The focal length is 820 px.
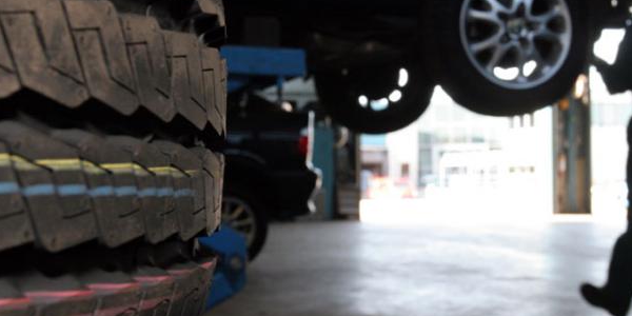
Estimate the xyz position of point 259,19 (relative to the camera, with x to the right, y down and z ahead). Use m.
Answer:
(-0.28, -0.70, 4.15)

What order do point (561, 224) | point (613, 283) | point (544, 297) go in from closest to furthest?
1. point (613, 283)
2. point (544, 297)
3. point (561, 224)

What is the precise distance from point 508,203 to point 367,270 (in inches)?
560

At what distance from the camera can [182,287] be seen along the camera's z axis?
105 centimetres

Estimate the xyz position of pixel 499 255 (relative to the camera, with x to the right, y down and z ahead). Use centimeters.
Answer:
(144, 76, 640)

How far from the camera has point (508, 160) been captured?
25.3 m

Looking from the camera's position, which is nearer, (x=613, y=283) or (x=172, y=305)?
(x=172, y=305)

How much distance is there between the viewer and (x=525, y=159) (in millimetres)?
23711

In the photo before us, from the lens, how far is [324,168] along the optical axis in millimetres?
12701

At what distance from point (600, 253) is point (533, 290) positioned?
2641mm

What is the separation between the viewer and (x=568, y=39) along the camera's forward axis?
11.1ft

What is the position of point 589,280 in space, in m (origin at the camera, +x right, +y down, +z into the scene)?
(1.67, 0.75, 4.98)

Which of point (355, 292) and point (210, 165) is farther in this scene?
point (355, 292)

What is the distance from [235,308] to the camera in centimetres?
394

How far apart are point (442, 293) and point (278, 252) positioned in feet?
9.37

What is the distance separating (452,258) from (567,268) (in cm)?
91

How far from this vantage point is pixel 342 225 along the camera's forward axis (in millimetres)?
10928

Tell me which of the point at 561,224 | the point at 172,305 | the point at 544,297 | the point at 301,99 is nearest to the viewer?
the point at 172,305

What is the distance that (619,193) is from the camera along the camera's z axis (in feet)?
65.4

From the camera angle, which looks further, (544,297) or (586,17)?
(544,297)

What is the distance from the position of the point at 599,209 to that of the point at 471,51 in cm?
1565

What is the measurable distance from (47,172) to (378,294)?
11.9 ft

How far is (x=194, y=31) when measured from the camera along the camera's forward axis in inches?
44.8
